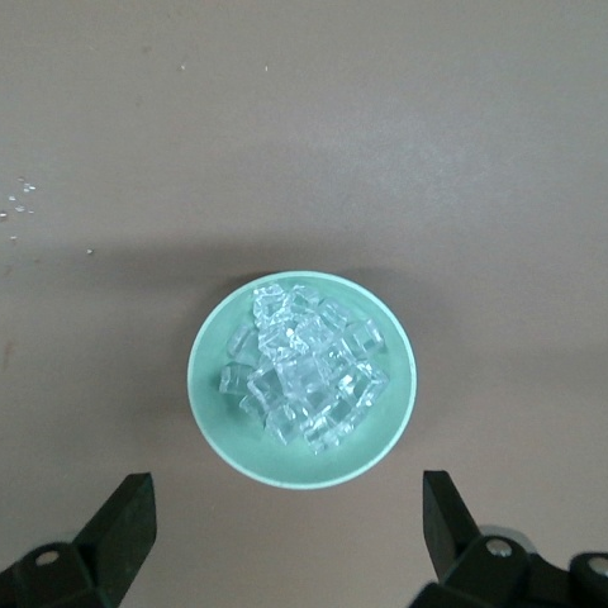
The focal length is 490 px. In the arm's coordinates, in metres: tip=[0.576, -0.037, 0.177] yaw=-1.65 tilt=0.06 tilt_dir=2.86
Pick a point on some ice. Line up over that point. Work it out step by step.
Ice: pixel (307, 375)
Going straight down, the gripper lands at: (303, 360)
Error right in the picture ~ 0.002 m
Error up in the picture ~ -0.010 m
Picture right, in the arm's axes = (cos(yaw), sin(yaw)) = (cos(-1.65), sin(-1.65)) = (-0.079, -0.997)
Picture up, in the arm's axes = (-sin(yaw), cos(yaw)) = (0.997, -0.079)
Move = error right * picture right + error up * picture up = 0.002 * (-0.079, -0.997) + (-0.010) * (0.997, -0.079) = (-0.010, -0.001) m
Target = tip + move = (0.576, -0.037) + (-0.010, -0.001) = (0.566, -0.038) m
Distance to move = sqrt((-0.010)**2 + (-0.001)**2) = 0.010 m
Lined up already (within 0.02 m)? 0.010 < 0.02, so yes
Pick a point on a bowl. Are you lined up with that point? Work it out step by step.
Bowl: pixel (218, 423)
Going straight down, the gripper lands at: (303, 360)
Error right in the picture ~ -0.053 m
Error up in the picture ~ -0.036 m
Picture right, in the arm's axes = (cos(yaw), sin(yaw)) = (cos(-1.65), sin(-1.65)) = (-0.079, -0.997)
Picture up, in the arm's axes = (-sin(yaw), cos(yaw)) = (0.997, -0.079)
Move = error right * picture right + error up * picture up = -0.053 * (-0.079, -0.997) + (-0.036) * (0.997, -0.079) = (-0.032, 0.056) m
Target = tip + move = (0.576, -0.037) + (-0.032, 0.056) = (0.544, 0.019) m
Distance to move = sqrt((-0.032)**2 + 0.056**2) = 0.064 m
Lined up (within 0.02 m)? 0.064 >= 0.02, so no
